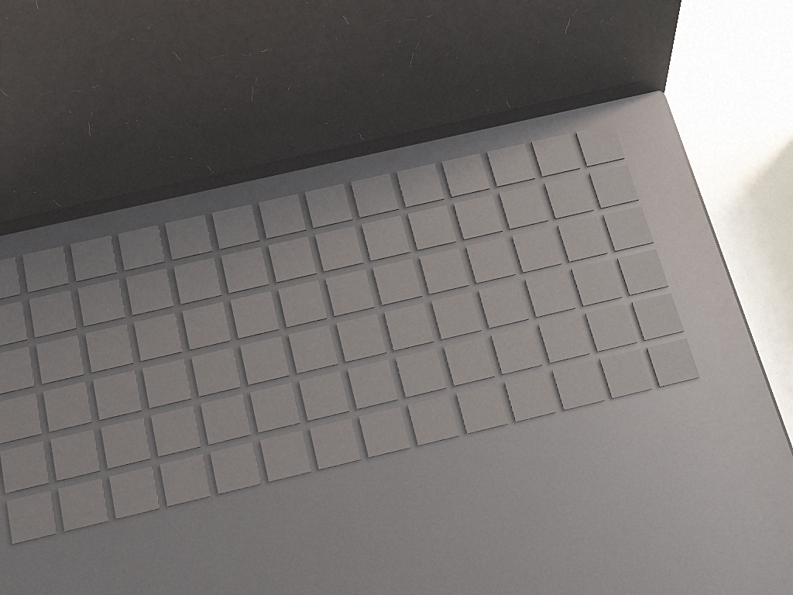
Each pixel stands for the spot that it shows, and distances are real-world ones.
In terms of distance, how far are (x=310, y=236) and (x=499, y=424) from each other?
0.106 meters

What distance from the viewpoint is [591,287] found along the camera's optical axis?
1.487 feet

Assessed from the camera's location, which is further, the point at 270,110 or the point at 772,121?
the point at 772,121

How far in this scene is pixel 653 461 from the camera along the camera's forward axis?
0.432 m

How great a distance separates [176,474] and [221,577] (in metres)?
0.042

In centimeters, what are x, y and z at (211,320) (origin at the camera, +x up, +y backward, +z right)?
(-0.9, -44.8, -7.2)

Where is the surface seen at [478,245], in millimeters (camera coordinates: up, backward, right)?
(20, -459, 32)

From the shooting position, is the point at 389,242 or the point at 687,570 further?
the point at 389,242

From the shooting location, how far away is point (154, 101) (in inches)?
16.57

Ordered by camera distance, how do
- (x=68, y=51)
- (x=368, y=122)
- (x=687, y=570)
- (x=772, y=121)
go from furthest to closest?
(x=772, y=121) → (x=368, y=122) → (x=687, y=570) → (x=68, y=51)

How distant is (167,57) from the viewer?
40.6cm

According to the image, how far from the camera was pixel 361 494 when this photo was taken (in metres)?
0.427

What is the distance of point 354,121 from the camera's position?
1.489ft

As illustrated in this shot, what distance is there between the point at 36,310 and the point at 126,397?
0.051 m

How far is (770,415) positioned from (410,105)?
0.598ft

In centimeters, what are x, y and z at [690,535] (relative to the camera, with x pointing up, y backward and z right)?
(-8.7, -42.3, 10.8)

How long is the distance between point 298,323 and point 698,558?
0.566ft

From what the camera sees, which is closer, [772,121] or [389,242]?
[389,242]

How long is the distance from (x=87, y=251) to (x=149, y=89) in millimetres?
77

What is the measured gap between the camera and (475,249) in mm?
458

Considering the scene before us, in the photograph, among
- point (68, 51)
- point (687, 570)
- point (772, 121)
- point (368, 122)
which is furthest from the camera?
point (772, 121)

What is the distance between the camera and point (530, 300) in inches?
17.81

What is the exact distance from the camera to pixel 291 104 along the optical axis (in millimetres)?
438
